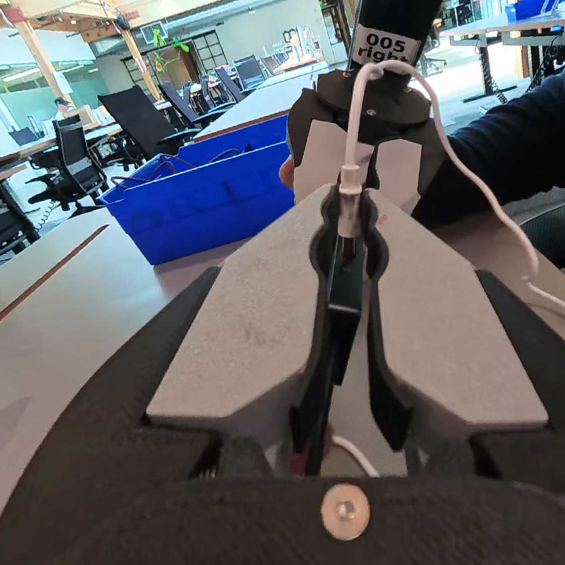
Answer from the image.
Q: Estimate how far from the lens pixel (64, 265) is. Roughly is fine. Tell me briefly.
A: The image puts pixel (64, 265) at a depth of 68 cm.
Q: is the camera less than 15 cm away from pixel (308, 296)
Yes or no?
A: yes
Q: So which is further, pixel (364, 311) or pixel (168, 159)? Use a full sentence.
A: Comparing how far pixel (364, 311) and pixel (168, 159) are from the camera, the farther is pixel (168, 159).
Q: How far is pixel (364, 311) away from pixel (308, 296)? Roughly is fine. Tell me briefly.
A: The distance of pixel (364, 311) from pixel (308, 296) is about 22 cm.
Q: Estimate the distance from the camera to pixel (63, 528). Roughly is fine. Tell me briefly.
A: Pixel (63, 528) appears at a camera distance of 6 cm.
Q: Depth to pixel (528, 153), please. Roughly is fine. Tell me briefly.
A: Pixel (528, 153) has a depth from the camera of 35 cm.
Q: What's the distance from my viewpoint to pixel (488, 99)? Roughly is fine. Tell me briefly.
A: Along the camera's viewing axis, pixel (488, 99) is 344 cm out.
